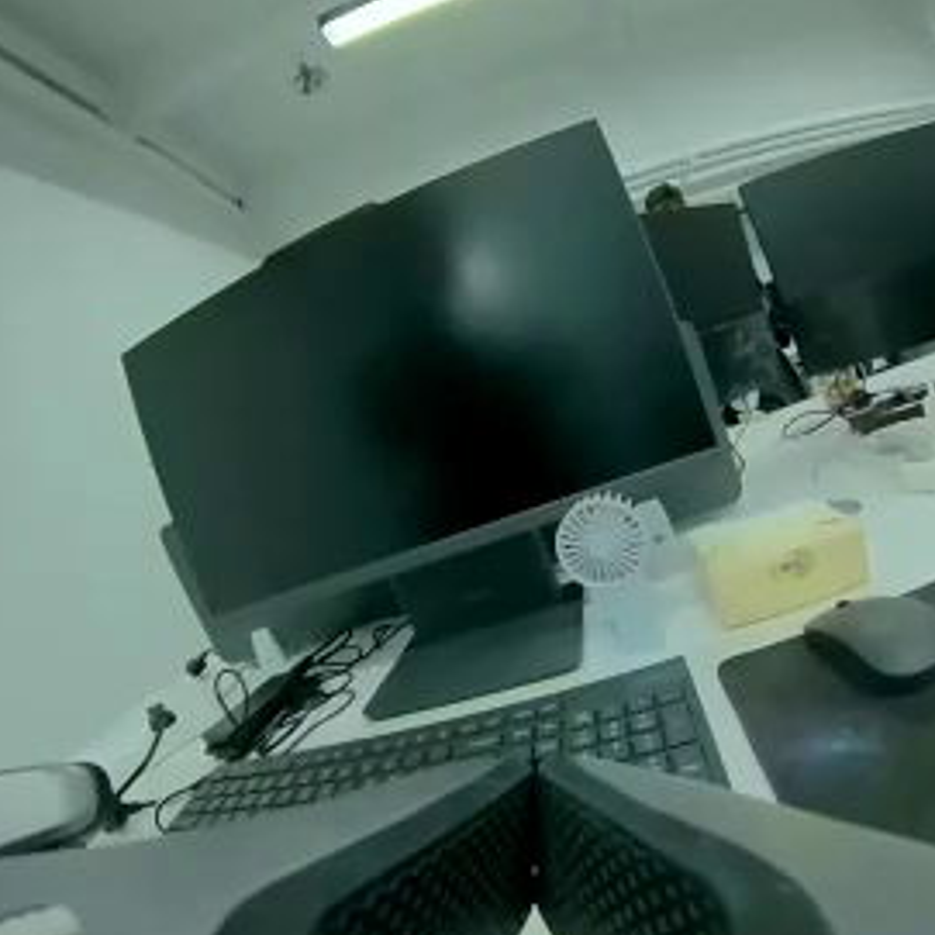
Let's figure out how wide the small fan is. 6.9 cm
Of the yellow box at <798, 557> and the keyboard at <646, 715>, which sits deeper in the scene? the yellow box
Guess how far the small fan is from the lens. 38.2 cm
